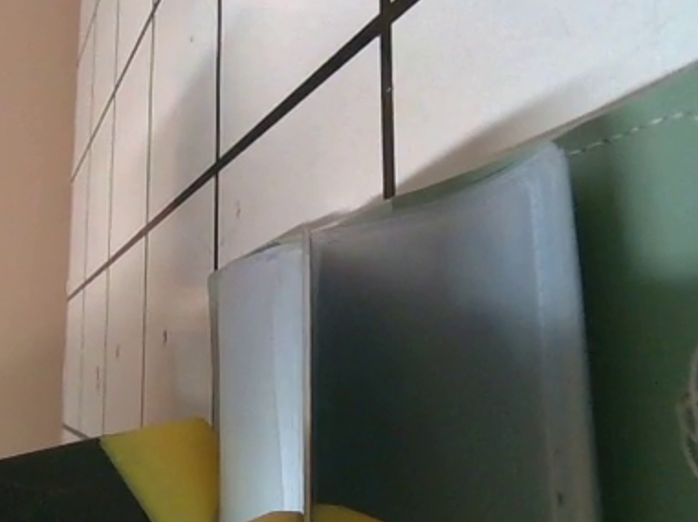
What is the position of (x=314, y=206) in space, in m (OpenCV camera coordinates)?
(-0.008, -0.011, 0.153)

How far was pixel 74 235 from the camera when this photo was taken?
0.560 meters

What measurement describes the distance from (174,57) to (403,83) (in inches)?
7.01

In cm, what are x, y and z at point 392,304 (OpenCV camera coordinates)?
(0.6, 0.7, 10.7)

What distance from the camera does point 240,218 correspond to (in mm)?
196

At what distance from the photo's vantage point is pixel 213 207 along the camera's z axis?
220 mm

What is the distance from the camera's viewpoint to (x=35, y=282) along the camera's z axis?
621 millimetres

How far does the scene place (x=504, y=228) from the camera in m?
0.086

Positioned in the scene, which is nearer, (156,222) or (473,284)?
(473,284)

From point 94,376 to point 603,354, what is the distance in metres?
0.391

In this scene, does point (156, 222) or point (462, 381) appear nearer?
point (462, 381)

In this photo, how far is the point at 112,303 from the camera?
37.8cm

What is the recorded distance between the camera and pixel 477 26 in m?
0.107

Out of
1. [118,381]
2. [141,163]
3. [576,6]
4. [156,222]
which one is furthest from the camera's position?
[118,381]

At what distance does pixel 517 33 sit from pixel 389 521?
7.0 centimetres

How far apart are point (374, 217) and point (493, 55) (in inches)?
1.22

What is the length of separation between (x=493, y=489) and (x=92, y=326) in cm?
39.4

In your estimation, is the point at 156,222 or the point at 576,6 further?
the point at 156,222

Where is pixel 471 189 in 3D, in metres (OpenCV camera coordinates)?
(0.015, -0.009, 0.094)

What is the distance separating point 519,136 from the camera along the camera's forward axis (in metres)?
0.097

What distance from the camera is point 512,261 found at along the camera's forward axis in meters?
0.085

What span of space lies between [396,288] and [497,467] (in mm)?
32

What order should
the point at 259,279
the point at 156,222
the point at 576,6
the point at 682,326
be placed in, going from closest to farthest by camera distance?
the point at 682,326 → the point at 576,6 → the point at 259,279 → the point at 156,222
